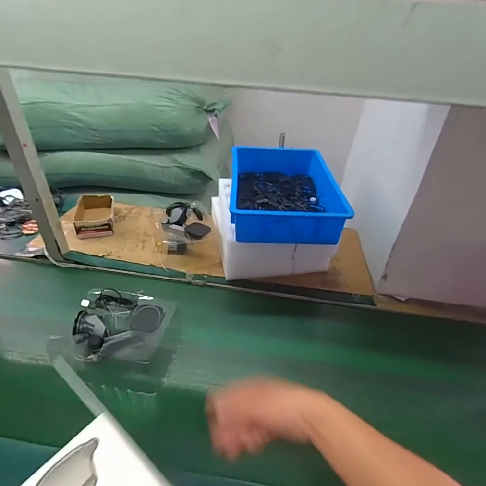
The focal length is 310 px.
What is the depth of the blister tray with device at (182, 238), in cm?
86.6
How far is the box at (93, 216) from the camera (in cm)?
96.6
